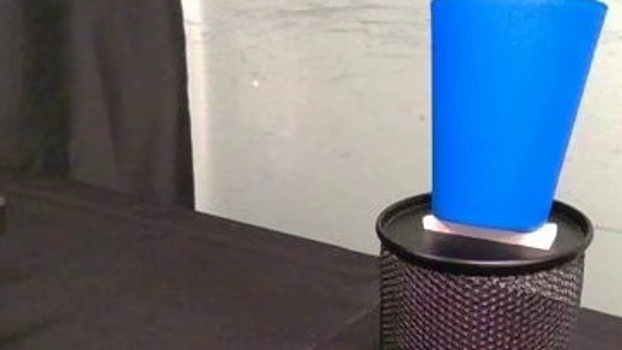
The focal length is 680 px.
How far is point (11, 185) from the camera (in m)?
0.74
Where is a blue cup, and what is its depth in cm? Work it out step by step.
Position in the image: (512, 52)
Opposite edges: (433, 111), (576, 111)
Size in the image = 576 - 433 = 143 px
Physical size ~ 5.0 cm
Distance = focal length * physical size / size in the image = 680 * 5.0 / 143 = 23.8 cm
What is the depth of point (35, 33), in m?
0.82
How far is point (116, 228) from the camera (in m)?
0.59
